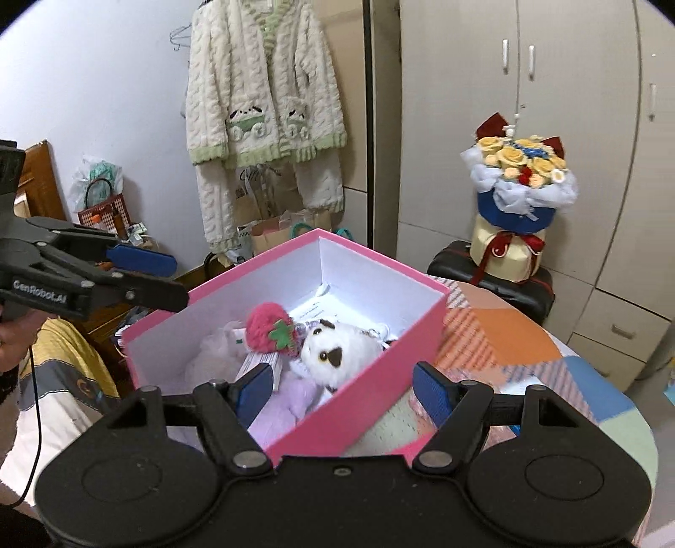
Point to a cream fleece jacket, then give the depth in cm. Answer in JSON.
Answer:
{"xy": [265, 84], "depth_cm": 79.3}

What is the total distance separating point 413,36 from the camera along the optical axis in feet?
2.168

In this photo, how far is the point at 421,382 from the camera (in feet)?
0.409

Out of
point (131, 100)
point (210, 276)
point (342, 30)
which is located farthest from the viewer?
point (210, 276)

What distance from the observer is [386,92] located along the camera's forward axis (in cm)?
97.6

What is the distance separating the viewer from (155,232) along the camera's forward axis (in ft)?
4.378

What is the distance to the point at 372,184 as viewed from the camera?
80.2 cm

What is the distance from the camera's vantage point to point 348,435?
0.894 feet

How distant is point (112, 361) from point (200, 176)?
840 mm

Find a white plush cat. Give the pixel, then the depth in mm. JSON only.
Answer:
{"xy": [339, 352], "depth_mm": 297}

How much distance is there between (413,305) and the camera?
1.149ft

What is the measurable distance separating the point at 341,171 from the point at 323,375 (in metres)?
1.088

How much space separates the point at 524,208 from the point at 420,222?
484 millimetres

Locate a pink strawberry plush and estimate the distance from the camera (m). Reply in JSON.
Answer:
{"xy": [270, 331], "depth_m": 0.311}

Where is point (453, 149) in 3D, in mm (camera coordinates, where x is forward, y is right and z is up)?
(808, 330, 435)

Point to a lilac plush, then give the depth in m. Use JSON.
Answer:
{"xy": [287, 400], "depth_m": 0.294}

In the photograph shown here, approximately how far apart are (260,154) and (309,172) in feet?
0.983

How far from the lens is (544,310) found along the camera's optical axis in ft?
2.229

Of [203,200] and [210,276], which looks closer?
[203,200]

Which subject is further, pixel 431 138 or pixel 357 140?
pixel 357 140

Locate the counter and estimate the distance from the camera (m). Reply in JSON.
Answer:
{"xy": [506, 337], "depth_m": 0.405}

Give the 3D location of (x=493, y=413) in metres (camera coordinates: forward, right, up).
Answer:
(0.081, 0.045, -0.035)
